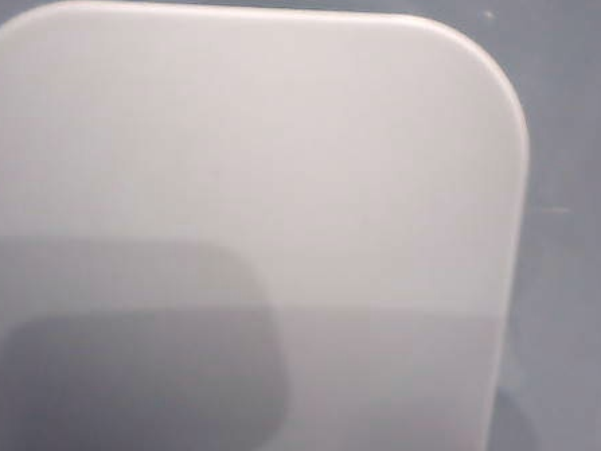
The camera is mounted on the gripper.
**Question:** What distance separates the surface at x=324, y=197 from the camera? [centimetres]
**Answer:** 6.7 cm.

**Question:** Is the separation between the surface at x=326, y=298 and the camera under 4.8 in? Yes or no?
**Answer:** Yes.

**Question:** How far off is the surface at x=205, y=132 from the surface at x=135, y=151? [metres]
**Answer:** 0.008 m.

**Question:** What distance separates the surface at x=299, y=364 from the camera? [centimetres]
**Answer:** 7.1 cm.

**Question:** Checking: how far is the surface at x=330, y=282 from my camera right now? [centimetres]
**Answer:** 6.9 cm.

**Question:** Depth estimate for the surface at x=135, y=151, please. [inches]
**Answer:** 2.5 in.

